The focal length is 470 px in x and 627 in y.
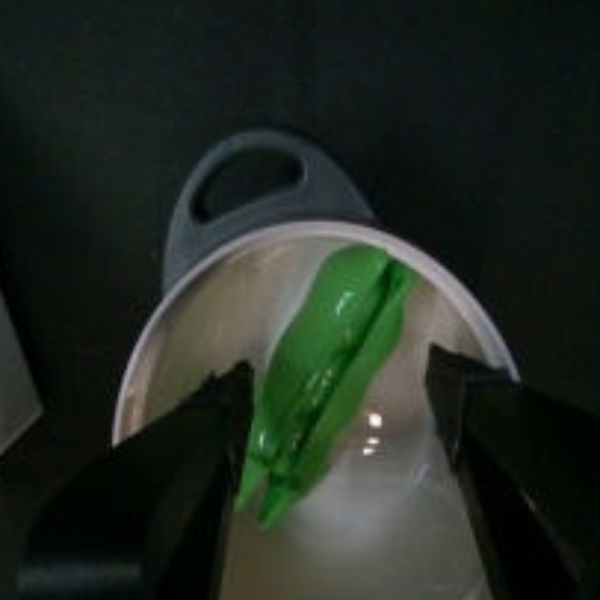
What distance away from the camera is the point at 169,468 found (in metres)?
0.087

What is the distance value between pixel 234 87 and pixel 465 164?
0.258 feet

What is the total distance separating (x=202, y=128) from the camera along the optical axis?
0.160m

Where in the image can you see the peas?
(326, 382)

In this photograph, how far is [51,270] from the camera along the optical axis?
0.582 ft

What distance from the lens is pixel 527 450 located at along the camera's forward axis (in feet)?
0.285

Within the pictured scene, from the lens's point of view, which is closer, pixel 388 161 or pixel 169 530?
pixel 169 530

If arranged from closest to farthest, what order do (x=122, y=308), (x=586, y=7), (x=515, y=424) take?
(x=515, y=424)
(x=586, y=7)
(x=122, y=308)

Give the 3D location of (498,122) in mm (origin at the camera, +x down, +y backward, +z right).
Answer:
(-43, -148, 64)

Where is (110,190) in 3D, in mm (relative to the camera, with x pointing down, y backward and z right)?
(-29, -168, -67)

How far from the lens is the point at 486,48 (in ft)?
0.474

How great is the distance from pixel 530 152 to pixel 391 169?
0.045 meters

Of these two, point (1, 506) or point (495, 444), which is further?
point (1, 506)

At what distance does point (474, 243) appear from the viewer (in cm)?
15.6

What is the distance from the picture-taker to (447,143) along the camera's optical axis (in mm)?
151

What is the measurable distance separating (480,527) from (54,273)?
16.0 cm

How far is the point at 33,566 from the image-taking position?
0.232ft

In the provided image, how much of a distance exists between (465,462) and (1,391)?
0.495ft
